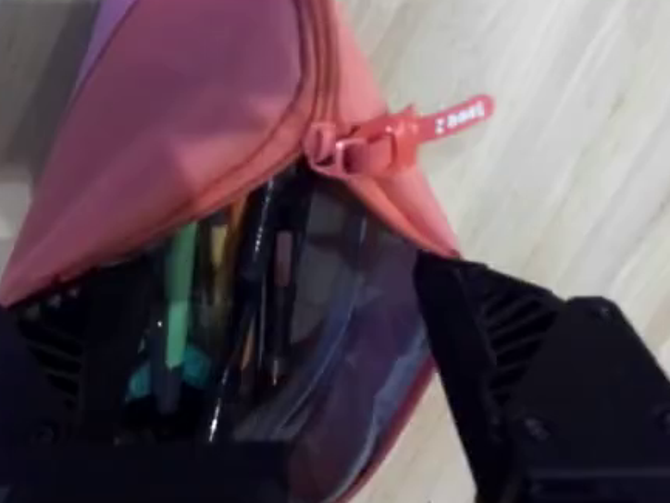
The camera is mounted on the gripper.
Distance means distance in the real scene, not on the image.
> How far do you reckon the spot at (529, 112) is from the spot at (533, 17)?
That's roughly 4.6 centimeters.
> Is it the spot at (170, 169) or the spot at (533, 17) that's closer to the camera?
The spot at (170, 169), I think.
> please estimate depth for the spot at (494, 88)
Maybe 28.2 centimeters.
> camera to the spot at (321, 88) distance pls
Roughly 17.6 centimeters.
